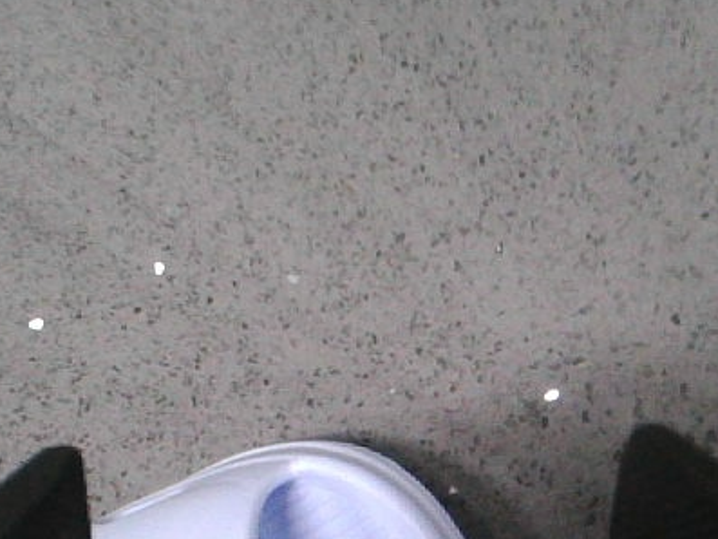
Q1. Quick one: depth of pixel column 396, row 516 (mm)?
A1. 211 mm

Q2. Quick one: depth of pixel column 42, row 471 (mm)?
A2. 104 mm

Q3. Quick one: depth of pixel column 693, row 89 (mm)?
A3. 251 mm

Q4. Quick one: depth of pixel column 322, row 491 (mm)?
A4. 231 mm

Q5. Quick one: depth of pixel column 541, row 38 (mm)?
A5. 282 mm

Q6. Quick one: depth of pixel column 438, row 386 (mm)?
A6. 250 mm

